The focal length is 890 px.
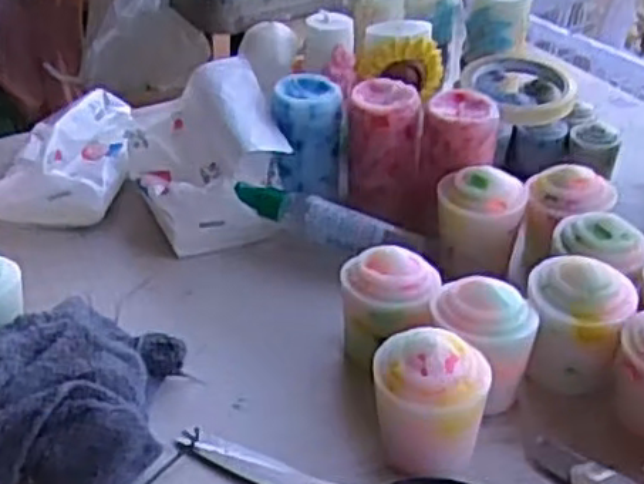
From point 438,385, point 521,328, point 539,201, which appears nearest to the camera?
point 438,385

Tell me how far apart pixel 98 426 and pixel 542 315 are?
0.243m

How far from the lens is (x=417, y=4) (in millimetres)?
762

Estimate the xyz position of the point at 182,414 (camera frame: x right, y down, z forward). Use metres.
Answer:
(-0.078, 0.096, 0.497)

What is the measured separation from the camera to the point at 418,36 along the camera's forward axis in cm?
71.0

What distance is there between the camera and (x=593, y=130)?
27.37 inches

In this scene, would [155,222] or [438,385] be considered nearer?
[438,385]

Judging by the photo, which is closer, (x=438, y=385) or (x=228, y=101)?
(x=438, y=385)

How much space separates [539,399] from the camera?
1.708 ft

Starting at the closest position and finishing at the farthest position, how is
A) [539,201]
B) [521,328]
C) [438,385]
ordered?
1. [438,385]
2. [521,328]
3. [539,201]

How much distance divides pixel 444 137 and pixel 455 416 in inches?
9.24

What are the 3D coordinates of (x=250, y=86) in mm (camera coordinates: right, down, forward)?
(-52, -114, 654)

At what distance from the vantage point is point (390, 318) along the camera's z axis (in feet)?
1.655

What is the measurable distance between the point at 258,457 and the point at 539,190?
10.29 inches

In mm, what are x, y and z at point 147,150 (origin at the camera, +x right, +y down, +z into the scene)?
(-131, -69, 667)

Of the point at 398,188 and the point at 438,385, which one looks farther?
the point at 398,188

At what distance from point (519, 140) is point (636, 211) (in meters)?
0.113

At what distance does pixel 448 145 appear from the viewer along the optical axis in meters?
0.614

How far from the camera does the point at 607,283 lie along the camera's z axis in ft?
1.630

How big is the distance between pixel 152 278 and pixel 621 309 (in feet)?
0.990

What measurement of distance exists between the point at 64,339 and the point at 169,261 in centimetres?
17.3

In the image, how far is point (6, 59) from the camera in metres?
1.396

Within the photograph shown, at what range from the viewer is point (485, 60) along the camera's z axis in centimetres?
76.1
